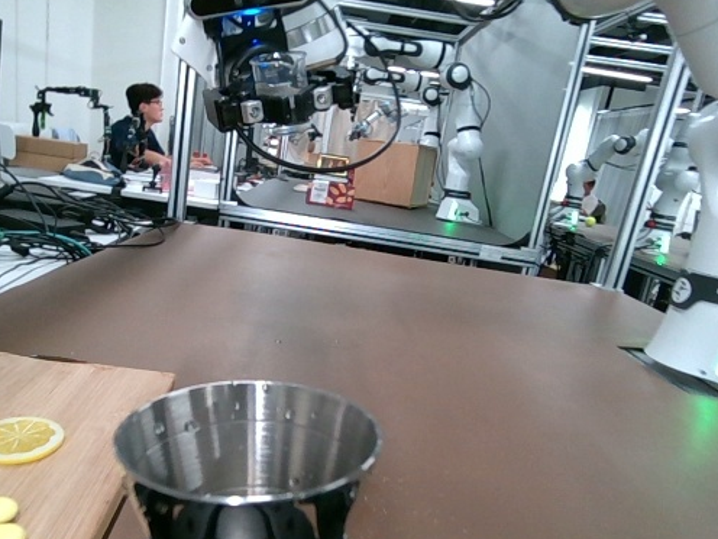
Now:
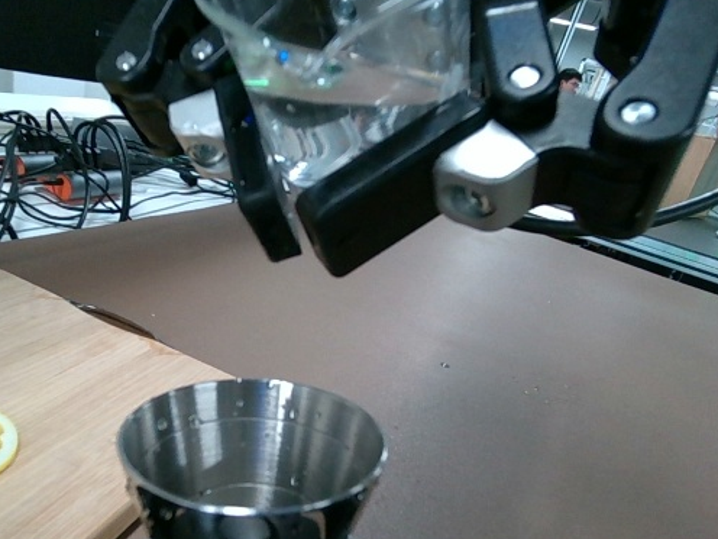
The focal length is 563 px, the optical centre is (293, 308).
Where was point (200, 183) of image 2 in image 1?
[33, 252]
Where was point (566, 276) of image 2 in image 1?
[339, 268]
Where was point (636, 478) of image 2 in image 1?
[403, 375]
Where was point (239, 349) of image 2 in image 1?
[145, 361]
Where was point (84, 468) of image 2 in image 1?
[106, 431]
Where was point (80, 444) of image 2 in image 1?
[94, 422]
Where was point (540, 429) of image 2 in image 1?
[346, 363]
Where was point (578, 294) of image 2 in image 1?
[350, 280]
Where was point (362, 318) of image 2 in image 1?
[214, 325]
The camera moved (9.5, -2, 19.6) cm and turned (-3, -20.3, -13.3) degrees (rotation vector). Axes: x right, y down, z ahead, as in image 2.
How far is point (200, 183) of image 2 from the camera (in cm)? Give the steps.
Same point in image 1: (33, 252)
Lens distortion: small
Corrected for the turn = (33, 252) rotated by (3, 20.3, 13.3) degrees = (267, 196)
Parallax in x = 267 - 200 = 67 px
Pixels from centre = 267 - 293 = -26 px
Depth = (focal length · move right - pixels from centre · move ahead) / parallax = (563 · 9.5 - (-26) · 19.6) / 67 = (5348.5 - (-509.6)) / 67 = 5858.1 / 67 = 87.4 cm
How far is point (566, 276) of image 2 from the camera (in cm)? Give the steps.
Same point in image 1: (339, 268)
Lens distortion: small
Corrected for the turn = (339, 268) rotated by (3, 20.3, 13.3) degrees = (567, 270)
Parallax in y = 270 - 276 = -6 px, too small to triangulate
Depth by eye ≈ 92.1 cm
